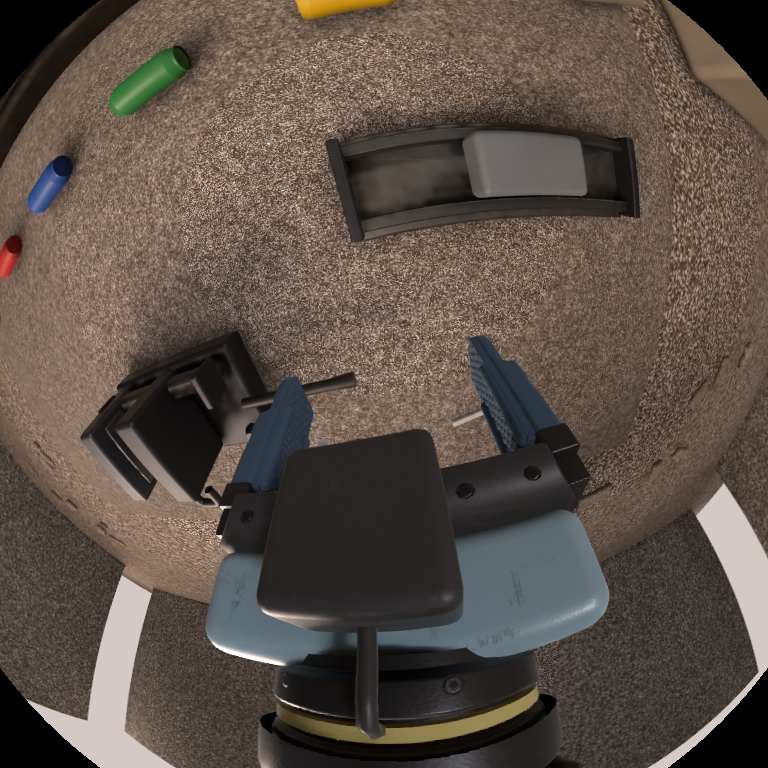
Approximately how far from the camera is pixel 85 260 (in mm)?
277

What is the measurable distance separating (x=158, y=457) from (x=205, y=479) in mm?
97

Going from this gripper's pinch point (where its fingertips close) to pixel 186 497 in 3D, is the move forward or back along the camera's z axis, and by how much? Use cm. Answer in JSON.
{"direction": "forward", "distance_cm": 16.9}

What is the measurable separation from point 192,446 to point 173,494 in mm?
82

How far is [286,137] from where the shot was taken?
0.243m

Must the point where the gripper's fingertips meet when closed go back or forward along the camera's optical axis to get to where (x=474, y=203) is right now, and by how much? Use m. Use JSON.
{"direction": "forward", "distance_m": 0.109}

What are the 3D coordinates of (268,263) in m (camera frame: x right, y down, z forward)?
(-0.151, -0.158, 0.334)

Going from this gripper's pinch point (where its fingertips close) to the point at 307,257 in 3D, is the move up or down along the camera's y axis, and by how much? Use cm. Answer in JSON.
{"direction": "up", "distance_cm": 15.7}

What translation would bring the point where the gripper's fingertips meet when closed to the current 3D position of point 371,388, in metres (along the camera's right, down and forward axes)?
(-0.021, 0.011, 0.291)

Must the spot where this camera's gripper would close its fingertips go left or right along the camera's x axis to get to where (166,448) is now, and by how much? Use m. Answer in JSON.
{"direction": "left", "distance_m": 0.294}

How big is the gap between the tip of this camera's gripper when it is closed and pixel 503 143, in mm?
248

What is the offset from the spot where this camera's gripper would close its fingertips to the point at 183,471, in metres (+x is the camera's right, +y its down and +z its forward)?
(-0.284, 0.127, 0.167)

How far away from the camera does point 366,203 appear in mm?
285

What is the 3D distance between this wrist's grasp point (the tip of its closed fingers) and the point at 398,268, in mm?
239

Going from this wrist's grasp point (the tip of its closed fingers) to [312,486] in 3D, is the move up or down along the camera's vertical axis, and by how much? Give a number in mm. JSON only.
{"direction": "down", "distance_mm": 22}

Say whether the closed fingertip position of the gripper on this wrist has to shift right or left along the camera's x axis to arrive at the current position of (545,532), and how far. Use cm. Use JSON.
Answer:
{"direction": "right", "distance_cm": 3.3}

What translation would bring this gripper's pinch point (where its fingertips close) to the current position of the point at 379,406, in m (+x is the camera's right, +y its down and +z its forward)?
(-0.008, 0.040, 0.312)

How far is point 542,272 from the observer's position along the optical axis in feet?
1.143

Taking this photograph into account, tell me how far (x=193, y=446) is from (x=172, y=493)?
0.268 feet

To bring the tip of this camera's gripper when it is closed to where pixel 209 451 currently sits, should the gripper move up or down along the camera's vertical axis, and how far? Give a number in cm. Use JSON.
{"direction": "down", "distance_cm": 11.2}
